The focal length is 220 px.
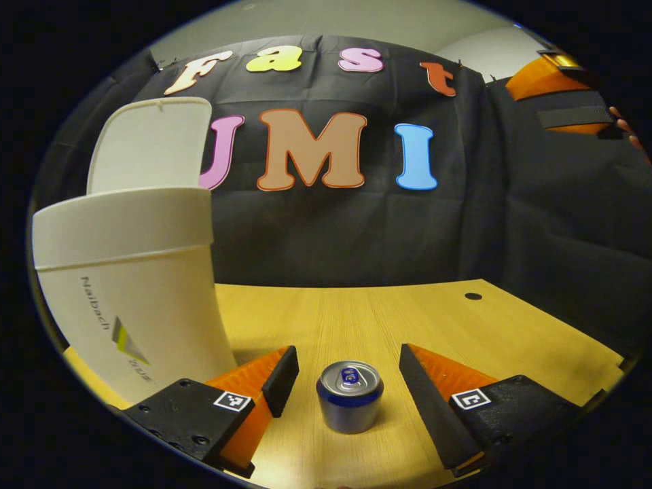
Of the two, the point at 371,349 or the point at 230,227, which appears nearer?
the point at 371,349

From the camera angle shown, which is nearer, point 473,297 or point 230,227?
point 473,297

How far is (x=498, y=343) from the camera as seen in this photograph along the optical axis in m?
0.290

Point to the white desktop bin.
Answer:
[138,299]

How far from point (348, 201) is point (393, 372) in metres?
0.544

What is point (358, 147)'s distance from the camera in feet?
2.026

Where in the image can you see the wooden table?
[390, 312]

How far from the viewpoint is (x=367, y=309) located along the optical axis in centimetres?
49.6

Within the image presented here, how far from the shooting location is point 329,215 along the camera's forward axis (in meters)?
0.659

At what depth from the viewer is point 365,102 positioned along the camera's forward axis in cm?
57.4

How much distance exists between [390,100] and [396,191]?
395mm

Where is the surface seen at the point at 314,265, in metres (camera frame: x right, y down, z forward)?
(-0.037, 0.076, 0.690)

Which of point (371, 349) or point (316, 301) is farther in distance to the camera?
point (316, 301)

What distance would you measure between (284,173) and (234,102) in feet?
1.230

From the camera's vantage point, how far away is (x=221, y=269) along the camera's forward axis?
2.155 ft

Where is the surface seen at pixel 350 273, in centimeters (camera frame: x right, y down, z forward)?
(8.0, 11.0, 71.1)

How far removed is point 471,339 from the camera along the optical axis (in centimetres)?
32.6

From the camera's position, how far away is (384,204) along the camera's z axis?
2.172 ft

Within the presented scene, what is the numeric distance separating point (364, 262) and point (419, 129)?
0.566m
